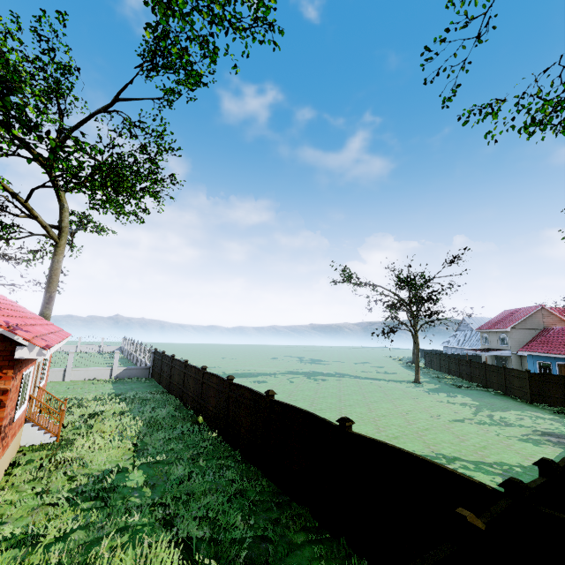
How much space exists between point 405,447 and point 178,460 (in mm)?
8984

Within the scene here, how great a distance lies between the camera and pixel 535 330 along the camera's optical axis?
36.8m

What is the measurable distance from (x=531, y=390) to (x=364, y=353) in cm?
5966

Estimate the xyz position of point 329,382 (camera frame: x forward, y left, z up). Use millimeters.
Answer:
(26859, -4491, -9527)

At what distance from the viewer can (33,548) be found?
222 inches

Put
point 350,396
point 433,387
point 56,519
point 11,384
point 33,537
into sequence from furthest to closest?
point 433,387
point 350,396
point 11,384
point 56,519
point 33,537

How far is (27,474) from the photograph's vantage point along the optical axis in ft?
26.3

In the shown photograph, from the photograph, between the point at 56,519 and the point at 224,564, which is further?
the point at 56,519

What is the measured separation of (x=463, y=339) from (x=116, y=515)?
214ft

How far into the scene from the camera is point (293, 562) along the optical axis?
5578 millimetres

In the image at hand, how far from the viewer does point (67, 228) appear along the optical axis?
27203mm

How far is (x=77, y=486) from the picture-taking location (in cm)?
782

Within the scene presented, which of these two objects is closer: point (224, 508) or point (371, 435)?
point (224, 508)

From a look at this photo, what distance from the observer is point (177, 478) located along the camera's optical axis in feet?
27.8

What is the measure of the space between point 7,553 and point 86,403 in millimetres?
12253

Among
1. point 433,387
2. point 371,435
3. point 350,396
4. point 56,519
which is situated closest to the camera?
point 56,519

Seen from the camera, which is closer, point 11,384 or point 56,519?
point 56,519

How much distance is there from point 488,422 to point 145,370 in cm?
2554

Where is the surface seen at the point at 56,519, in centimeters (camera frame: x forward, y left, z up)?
(645, 517, -541)

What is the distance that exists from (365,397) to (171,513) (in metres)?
17.0

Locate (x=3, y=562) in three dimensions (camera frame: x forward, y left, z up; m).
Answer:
(5.27, 5.20, -5.23)

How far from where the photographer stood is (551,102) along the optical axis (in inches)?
269

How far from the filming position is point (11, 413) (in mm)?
7996
